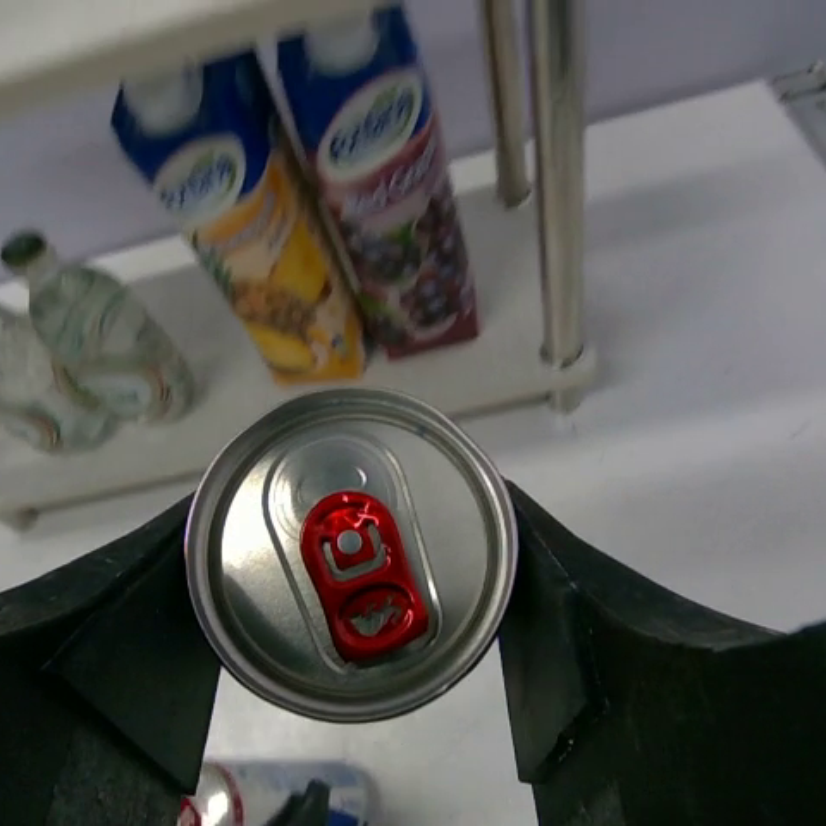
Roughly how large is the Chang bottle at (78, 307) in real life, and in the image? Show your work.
Physical size ≈ 16.9 cm
Edge pixels: (14, 234), (176, 419)
Apparent size = √((176 - 14)² + (419 - 234)²) = 246 px
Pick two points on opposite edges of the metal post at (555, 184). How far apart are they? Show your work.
Physical size ≈ 2.3 cm
Edge pixels: (536, 184), (584, 184)
Apparent size = 584 - 536 = 48 px
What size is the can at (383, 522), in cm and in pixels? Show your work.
Physical size ≈ 5.2 cm
Edge pixels: (233, 673), (468, 438)
Apparent size = √((468 - 233)² + (673 - 438)²) = 332 px
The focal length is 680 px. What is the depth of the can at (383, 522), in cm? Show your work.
Distance = focal length × physical size / apparent size = 680 × 5.2 / 332 = 10.7 cm
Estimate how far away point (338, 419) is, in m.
0.115
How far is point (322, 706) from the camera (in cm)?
10.0
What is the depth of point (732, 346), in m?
0.508
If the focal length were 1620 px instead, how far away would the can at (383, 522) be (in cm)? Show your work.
Distance = focal length × physical size / apparent size = 1620 × 5.2 / 332 = 25.4 cm
